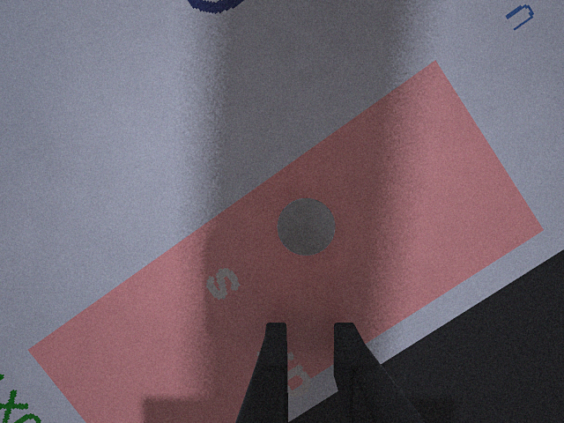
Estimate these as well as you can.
Depth reading at the coin located at column 306, row 226 (m)?

About 0.102 metres

Give me the depth of the spot at column 27, row 47. [m]

About 0.101 metres

Give me the range from the camera to the spot at column 122, row 159. [m]

About 0.104 metres

Range to the spot at column 330, row 176 (m)?

About 0.102 metres

what depth is the spot at column 280, row 286 at
[m]

About 0.107 metres

What's the camera depth reading for the spot at column 215, row 388 (m)?

About 0.111 metres

Distance of the spot at column 4, row 305 from camera < 0.2 metres? Write 1 for yes and 0 for no.

1

